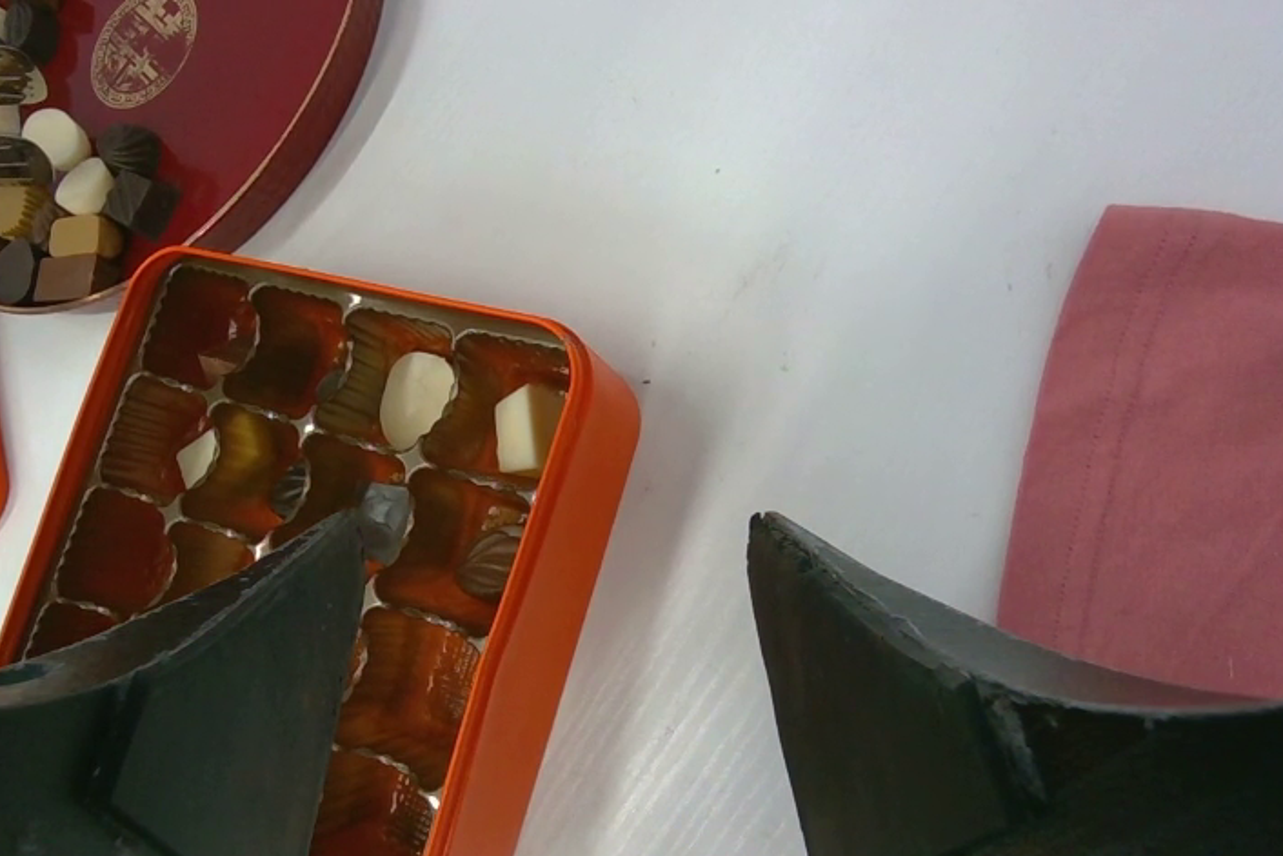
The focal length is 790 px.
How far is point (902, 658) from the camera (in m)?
0.081
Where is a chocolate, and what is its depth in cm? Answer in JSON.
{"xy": [11, 273], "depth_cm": 36.8}
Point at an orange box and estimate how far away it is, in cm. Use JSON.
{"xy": [509, 349], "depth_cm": 24.0}
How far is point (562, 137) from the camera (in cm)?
29.9
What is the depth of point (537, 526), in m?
0.212
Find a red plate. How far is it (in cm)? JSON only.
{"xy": [229, 73], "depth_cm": 36.5}
